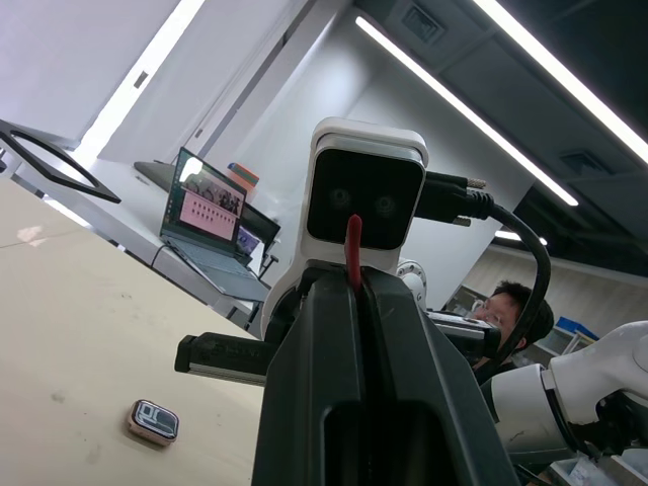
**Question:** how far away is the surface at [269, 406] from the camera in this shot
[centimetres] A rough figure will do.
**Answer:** 6

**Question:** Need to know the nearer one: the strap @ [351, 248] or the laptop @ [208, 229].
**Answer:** strap

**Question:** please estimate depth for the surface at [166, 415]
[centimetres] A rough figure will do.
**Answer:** 32

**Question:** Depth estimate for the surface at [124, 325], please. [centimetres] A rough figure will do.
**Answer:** 44

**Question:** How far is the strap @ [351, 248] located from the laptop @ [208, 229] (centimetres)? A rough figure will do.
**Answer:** 105

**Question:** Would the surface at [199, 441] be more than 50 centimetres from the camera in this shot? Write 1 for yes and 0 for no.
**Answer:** 0

